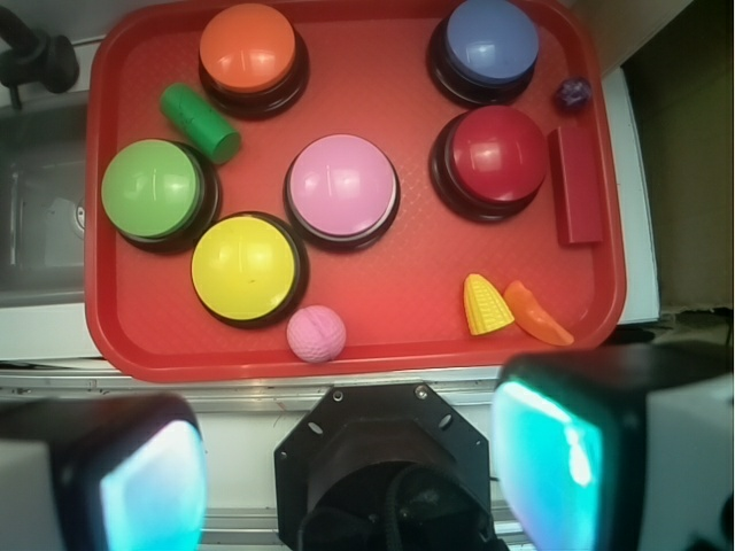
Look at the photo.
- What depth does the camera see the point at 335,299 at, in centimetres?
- 28.5 centimetres
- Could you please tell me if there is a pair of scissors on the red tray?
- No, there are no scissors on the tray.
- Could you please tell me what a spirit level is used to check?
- Whether a surface is level or plumb.
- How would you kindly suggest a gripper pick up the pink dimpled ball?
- Grip gently around its middle.
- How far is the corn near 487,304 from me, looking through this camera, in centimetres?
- 26.1 centimetres
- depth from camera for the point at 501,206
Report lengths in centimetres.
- 26.6 centimetres
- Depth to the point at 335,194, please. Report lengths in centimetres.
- 25.5 centimetres
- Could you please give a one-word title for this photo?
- Buttons
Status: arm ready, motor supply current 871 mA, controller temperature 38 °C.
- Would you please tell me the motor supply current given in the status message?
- The motor supply current is 871 mA.
